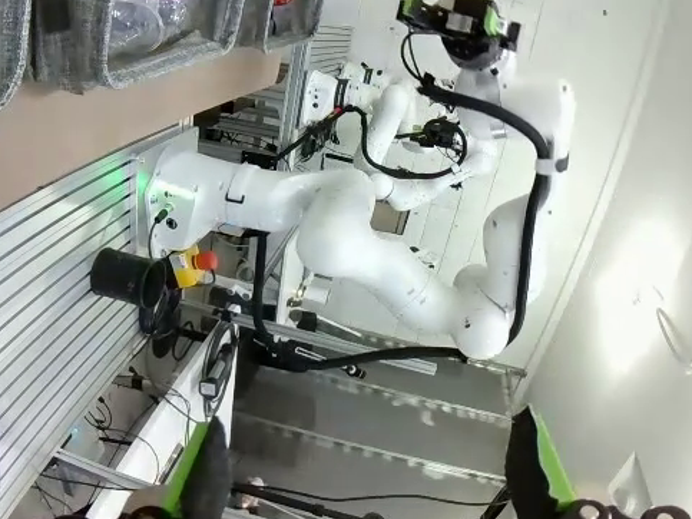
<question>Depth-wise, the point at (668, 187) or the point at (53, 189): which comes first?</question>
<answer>The point at (53, 189)</answer>
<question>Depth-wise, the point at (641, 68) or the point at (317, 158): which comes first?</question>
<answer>The point at (317, 158)</answer>
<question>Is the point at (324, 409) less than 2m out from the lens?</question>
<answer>Nope</answer>
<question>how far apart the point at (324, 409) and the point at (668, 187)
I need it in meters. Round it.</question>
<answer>2.6m</answer>
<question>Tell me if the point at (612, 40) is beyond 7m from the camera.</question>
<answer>Nope</answer>
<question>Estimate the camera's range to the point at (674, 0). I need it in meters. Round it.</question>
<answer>2.8m</answer>
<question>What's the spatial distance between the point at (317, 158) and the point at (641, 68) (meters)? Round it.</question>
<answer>2.5m</answer>
